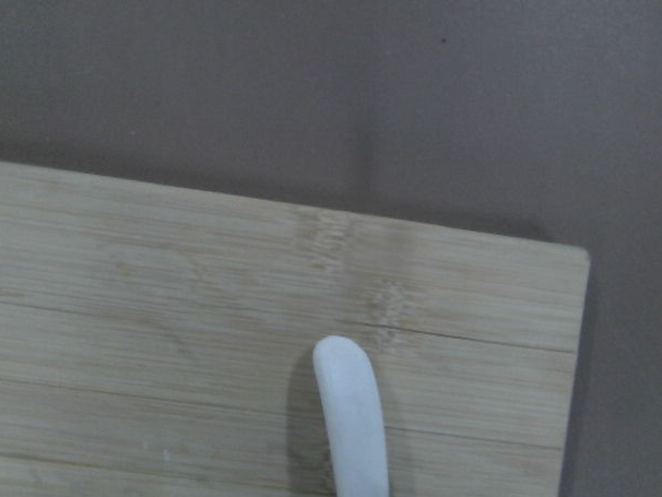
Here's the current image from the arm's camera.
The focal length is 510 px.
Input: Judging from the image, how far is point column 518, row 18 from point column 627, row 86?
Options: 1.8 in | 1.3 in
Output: 1.8 in
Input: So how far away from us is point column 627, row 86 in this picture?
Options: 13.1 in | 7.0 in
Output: 7.0 in
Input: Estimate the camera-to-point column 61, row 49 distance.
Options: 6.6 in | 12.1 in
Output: 6.6 in
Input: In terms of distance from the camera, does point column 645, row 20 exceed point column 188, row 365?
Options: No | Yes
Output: Yes
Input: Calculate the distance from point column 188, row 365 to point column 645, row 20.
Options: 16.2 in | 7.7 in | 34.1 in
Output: 7.7 in
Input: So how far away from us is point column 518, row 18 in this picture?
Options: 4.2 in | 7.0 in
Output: 7.0 in
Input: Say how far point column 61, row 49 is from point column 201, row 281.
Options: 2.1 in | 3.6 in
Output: 3.6 in
